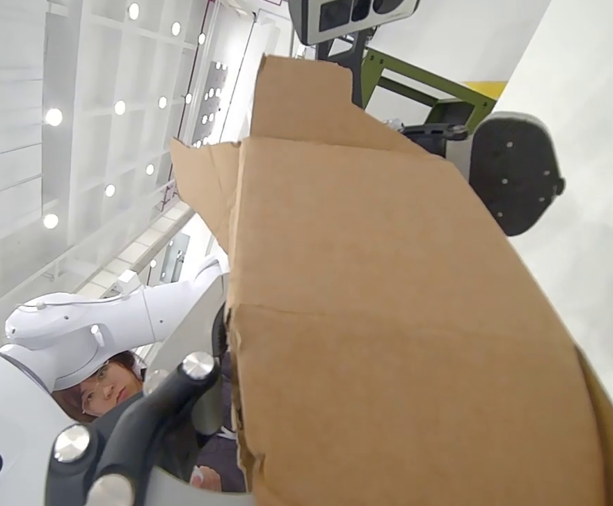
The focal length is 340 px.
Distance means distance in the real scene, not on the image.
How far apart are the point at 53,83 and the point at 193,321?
5380 mm

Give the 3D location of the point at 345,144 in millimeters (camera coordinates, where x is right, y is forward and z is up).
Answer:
(13, 124, 39)

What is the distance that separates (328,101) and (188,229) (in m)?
6.370

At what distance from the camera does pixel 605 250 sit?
30.5 cm

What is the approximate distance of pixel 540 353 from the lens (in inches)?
2.77

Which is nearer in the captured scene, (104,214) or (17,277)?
(17,277)

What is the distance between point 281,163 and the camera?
10.8 cm

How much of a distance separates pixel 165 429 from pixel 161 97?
6.958 m

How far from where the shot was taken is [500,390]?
0.065 metres

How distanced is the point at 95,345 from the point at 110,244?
5.825 meters

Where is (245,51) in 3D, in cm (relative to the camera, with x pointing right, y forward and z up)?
(-121.2, 644.3, 392.8)

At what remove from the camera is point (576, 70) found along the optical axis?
0.401 meters

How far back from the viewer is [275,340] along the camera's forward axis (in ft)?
0.205

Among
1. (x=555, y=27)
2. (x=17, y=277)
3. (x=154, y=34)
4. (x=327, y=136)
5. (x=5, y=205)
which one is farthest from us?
(x=154, y=34)

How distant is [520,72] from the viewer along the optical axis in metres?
0.501

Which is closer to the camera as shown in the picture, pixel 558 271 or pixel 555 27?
pixel 558 271

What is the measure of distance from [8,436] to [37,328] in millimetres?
192

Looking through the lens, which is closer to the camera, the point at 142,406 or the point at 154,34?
the point at 142,406

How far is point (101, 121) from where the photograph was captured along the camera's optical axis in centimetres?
457.3

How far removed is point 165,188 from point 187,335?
7.184m

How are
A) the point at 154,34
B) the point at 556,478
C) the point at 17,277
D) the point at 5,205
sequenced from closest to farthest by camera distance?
the point at 556,478 < the point at 5,205 < the point at 17,277 < the point at 154,34

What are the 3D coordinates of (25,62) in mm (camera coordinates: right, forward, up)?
(-3197, 3290, 2224)

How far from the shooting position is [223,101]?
655.1 centimetres
